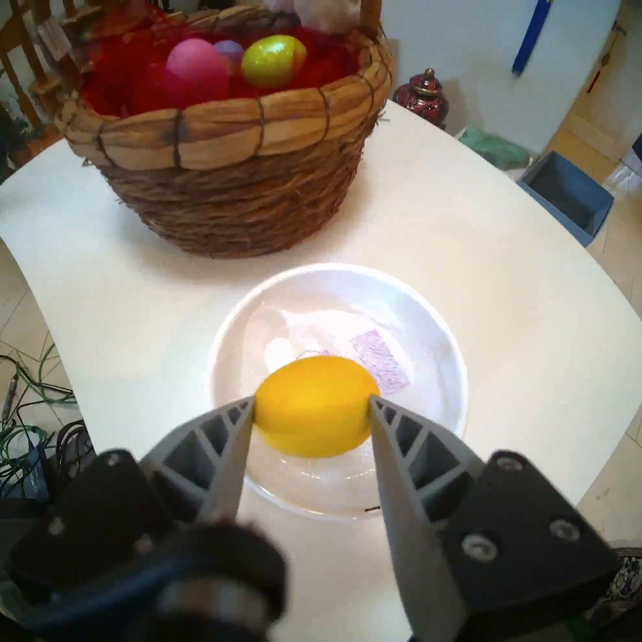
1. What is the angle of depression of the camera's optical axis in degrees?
Around 64°.
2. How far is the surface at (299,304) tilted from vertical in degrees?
Around 36°.
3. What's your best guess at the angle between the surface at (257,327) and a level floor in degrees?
Around 59°.
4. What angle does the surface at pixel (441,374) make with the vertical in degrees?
Around 21°.
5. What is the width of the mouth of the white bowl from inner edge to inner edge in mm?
Around 126 millimeters.
